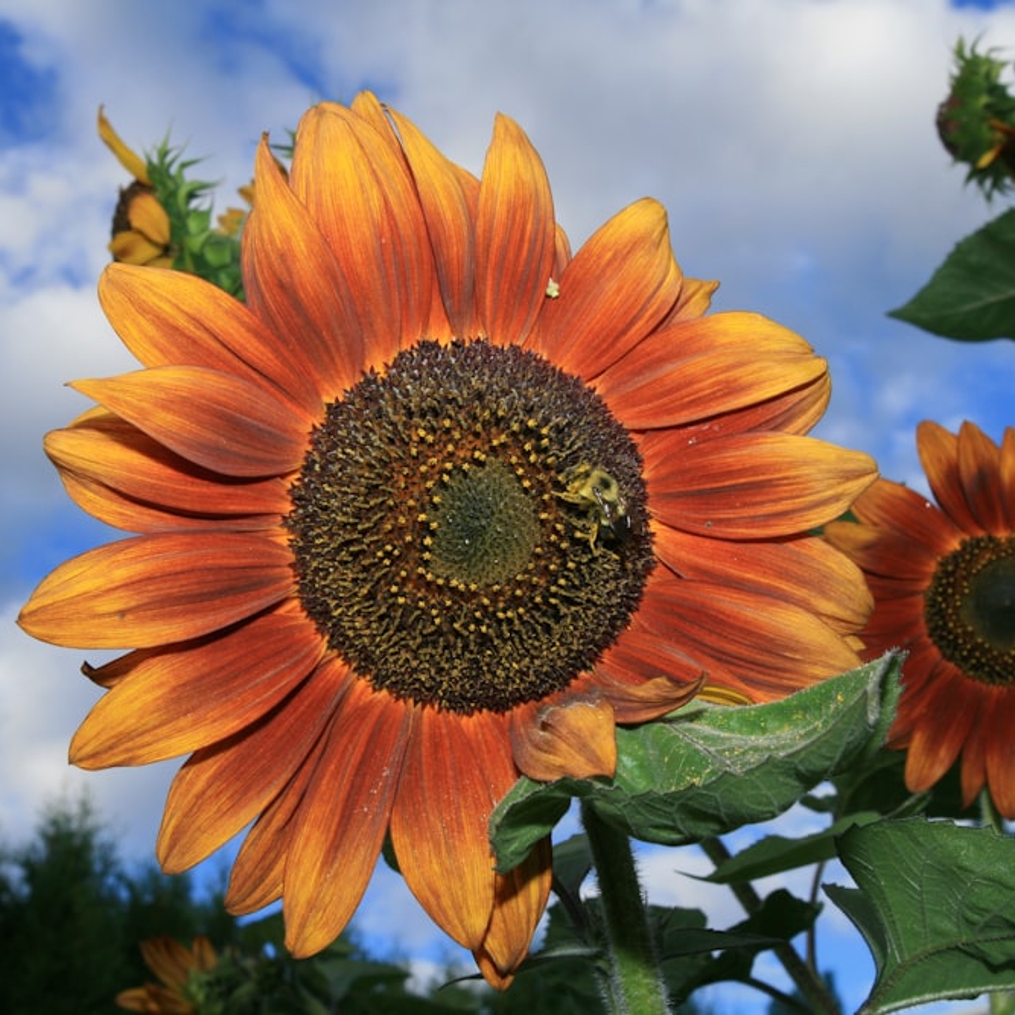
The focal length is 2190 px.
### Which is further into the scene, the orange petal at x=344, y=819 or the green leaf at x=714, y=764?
the orange petal

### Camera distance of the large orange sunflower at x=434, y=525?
approx. 412 millimetres

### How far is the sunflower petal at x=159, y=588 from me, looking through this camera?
approx. 396 millimetres

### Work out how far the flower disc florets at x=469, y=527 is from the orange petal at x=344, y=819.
approx. 60 millimetres

